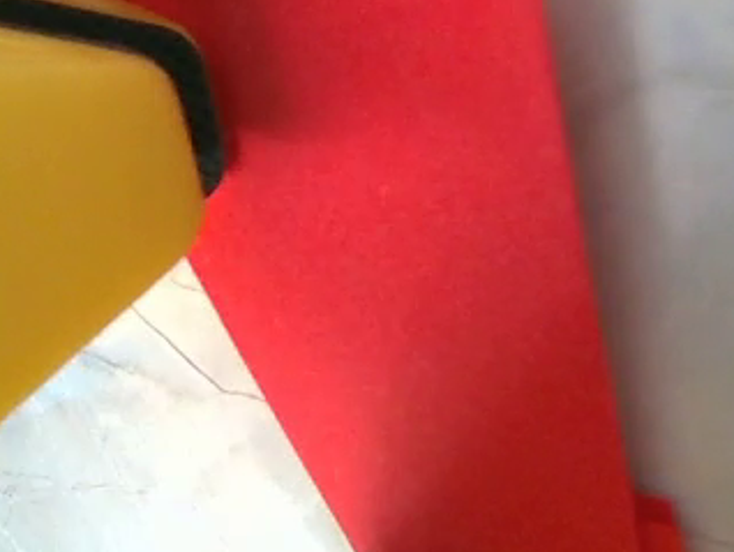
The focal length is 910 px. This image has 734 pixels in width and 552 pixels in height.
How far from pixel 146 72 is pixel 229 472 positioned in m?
0.059

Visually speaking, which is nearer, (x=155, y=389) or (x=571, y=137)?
(x=571, y=137)

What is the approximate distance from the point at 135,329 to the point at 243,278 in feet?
0.096

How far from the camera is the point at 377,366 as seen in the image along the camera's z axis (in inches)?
3.23

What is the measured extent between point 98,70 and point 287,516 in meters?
0.061

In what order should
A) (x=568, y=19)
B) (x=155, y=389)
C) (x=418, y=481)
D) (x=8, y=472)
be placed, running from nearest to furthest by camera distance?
(x=568, y=19), (x=418, y=481), (x=155, y=389), (x=8, y=472)

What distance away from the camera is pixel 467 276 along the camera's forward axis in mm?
72

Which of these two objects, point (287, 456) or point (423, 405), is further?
point (287, 456)

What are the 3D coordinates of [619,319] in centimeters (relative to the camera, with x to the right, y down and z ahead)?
(1.9, 0.3, 6.6)

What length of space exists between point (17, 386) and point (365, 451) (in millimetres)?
36

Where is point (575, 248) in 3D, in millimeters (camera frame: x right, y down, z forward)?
(15, -2, 65)

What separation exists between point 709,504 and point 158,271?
0.045 meters

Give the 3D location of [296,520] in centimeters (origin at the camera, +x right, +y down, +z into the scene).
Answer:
(-0.8, 2.9, 10.5)

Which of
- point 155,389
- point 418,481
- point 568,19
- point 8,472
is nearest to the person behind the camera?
point 568,19

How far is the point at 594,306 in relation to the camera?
2.60 inches

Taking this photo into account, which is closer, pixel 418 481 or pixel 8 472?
pixel 418 481

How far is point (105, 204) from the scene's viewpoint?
0.065 m

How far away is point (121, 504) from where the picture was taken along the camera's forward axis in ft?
0.445

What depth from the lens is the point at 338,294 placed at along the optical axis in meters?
0.082

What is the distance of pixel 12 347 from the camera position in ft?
0.202

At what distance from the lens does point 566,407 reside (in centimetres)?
7.0

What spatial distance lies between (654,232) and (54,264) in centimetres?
4.1

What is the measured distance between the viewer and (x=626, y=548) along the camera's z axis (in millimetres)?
71
